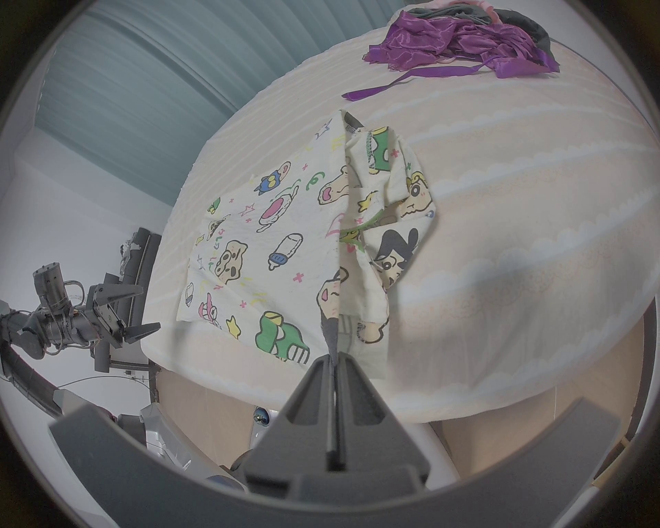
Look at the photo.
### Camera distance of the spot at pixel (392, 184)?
The camera sees the spot at pixel (392, 184) at a depth of 133 millimeters.

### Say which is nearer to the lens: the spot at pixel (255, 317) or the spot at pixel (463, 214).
Looking at the spot at pixel (255, 317) and the spot at pixel (463, 214), the camera sits closer to the spot at pixel (463, 214).

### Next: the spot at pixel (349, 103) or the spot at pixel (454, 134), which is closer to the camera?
Measured from the camera, the closer of the spot at pixel (349, 103) and the spot at pixel (454, 134) is the spot at pixel (454, 134).

